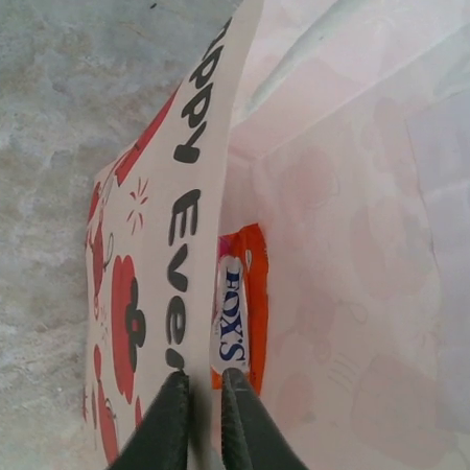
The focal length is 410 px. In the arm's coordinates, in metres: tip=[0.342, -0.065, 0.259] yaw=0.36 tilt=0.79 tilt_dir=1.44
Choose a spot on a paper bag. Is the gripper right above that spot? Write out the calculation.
Paper bag: pixel (370, 130)
Where the gripper would land: (67, 348)
Offset right in the image ≈ 0.133 m
Offset up in the image ≈ 0.123 m
Image right, in the arm's axes = (cos(yaw), sin(yaw)) = (cos(0.36), sin(0.36)) = (0.936, 0.352)
Image up, in the arm's axes = (-sin(yaw), cos(yaw)) = (-0.352, 0.936)
Move = offset right × image right + offset up × image up = 0.133 × (0.936, 0.352) + 0.123 × (-0.352, 0.936) = (0.081, 0.162) m
Target = tip + move = (0.342, -0.065) + (0.081, 0.162) = (0.423, 0.097) m
Length of the move = √(0.081² + 0.162²) = 0.181 m
Lined up (within 0.02 m)? 0.181 ≥ 0.02, so no
